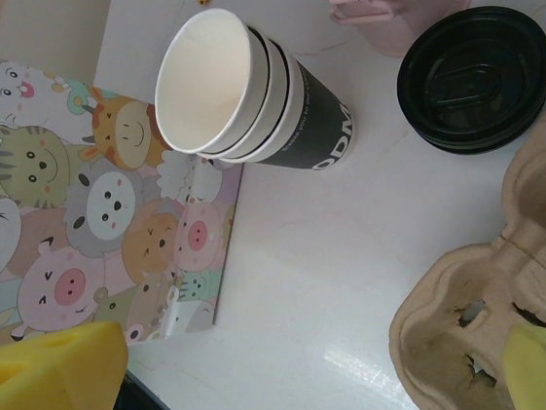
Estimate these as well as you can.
Q1. Placing a thin print of this photo face down on a lightbox and looking down through the paper, which side would the loose black lid appear on: right or left?
A1. Left.

Q2. In a left-to-right scan of the image, is the bag at x=107, y=235 met before or after the midpoint?
A2. Before.

Q3. To group a napkin with the bag at x=107, y=235, which side of the photo, left or right, should it be placed on?
A3. Left.

Q4. Suppose a check flags an error unless the loose black lid sits right of the gripper from the camera's view. Would the check pass?
A4. Yes.

